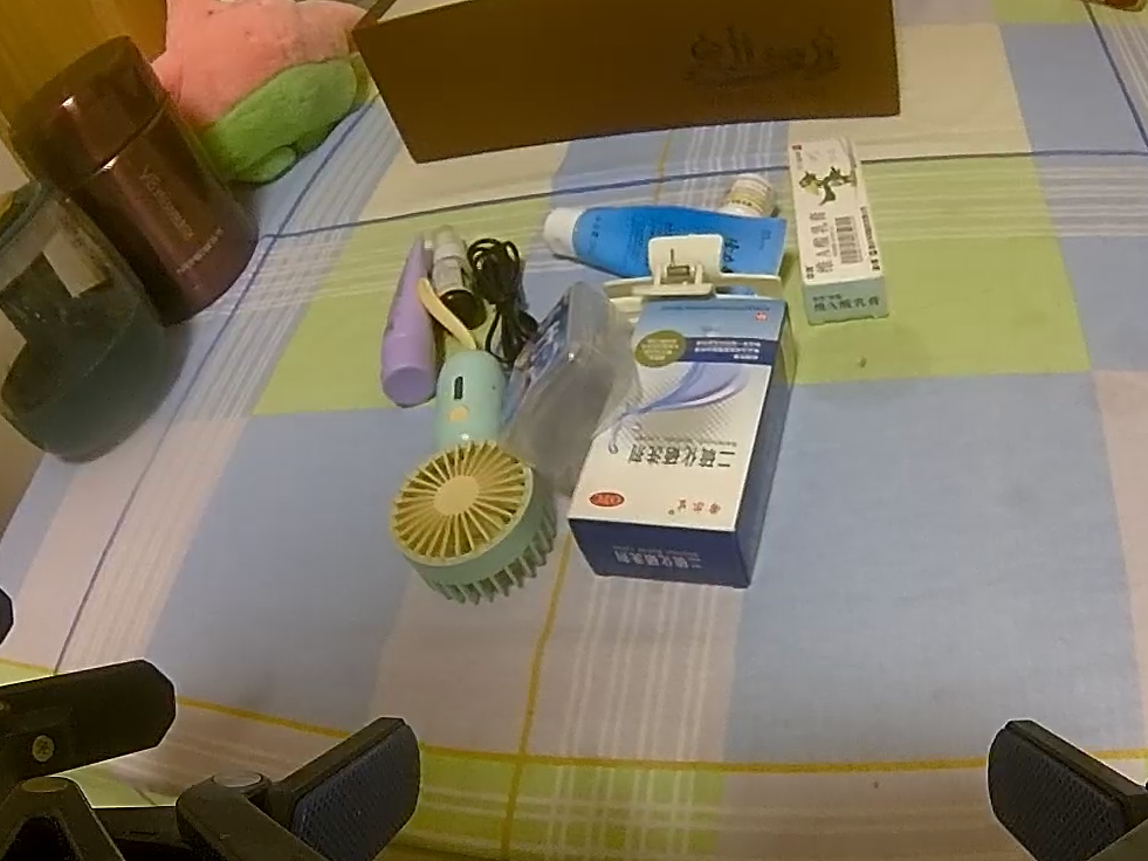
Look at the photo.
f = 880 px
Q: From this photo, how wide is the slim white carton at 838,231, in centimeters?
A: 3.8
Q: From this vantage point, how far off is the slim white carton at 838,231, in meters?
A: 0.406
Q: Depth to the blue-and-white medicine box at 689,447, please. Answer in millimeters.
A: 326
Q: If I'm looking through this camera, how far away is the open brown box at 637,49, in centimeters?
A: 47.4
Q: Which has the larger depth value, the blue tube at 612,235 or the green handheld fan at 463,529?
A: blue tube
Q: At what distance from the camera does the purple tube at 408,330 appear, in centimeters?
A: 42.5
